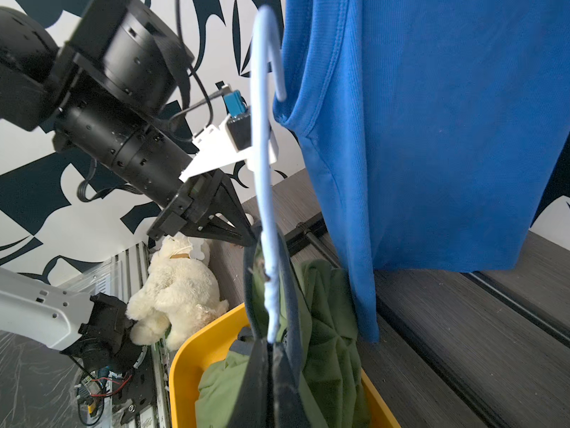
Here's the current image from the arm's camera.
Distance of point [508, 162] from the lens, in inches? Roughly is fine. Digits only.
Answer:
12
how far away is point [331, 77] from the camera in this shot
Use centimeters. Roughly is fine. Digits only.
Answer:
18
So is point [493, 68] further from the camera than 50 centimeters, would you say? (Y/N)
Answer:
N
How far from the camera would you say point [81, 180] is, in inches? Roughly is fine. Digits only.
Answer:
21
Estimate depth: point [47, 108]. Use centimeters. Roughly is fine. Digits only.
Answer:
18
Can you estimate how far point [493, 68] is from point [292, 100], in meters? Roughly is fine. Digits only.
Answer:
0.19
